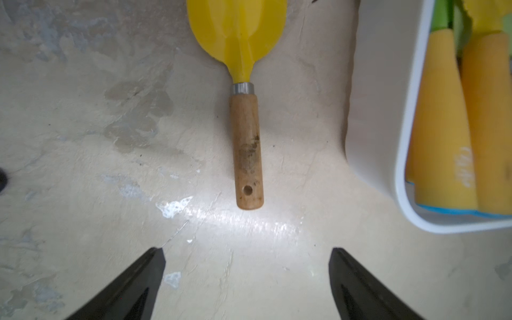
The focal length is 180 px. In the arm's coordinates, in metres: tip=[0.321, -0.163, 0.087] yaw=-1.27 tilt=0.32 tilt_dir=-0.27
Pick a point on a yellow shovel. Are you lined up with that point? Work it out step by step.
Yellow shovel: pixel (237, 28)
Going straight down, the gripper lands at: (234, 198)
Offset right in the image ≈ 0.003 m
Offset up in the image ≈ 0.124 m
Image right, in the arm's axes = (cos(yaw), sin(yaw)) = (cos(-1.27), sin(-1.27)) = (0.296, -0.955)
Image up, in the arm's axes = (-sin(yaw), cos(yaw)) = (0.955, 0.296)
Move = offset right × image right + offset up × image up = 0.003 × (0.296, -0.955) + 0.124 × (0.955, 0.296) = (0.119, 0.034) m
Target = tip + move = (0.321, -0.163) + (0.119, 0.034) = (0.440, -0.129) m
Distance to move = √(0.119² + 0.034²) = 0.124 m
Lined up (within 0.02 m)? 0.124 ≥ 0.02, so no
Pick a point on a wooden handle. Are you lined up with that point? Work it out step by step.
Wooden handle: pixel (244, 119)
Going straight down, the gripper lands at: (234, 198)
Offset right in the image ≈ 0.006 m
Offset up in the image ≈ 0.066 m
Image right, in the arm's axes = (cos(yaw), sin(yaw)) = (cos(-1.27), sin(-1.27)) = (0.296, -0.955)
Image up, in the arm's axes = (-sin(yaw), cos(yaw)) = (0.955, 0.296)
Move = offset right × image right + offset up × image up = 0.006 × (0.296, -0.955) + 0.066 × (0.955, 0.296) = (0.065, 0.014) m
Target = tip + move = (0.321, -0.163) + (0.065, 0.014) = (0.386, -0.149) m
Distance to move = √(0.065² + 0.014²) = 0.066 m
Lined up (within 0.02 m)? 0.066 ≥ 0.02, so no
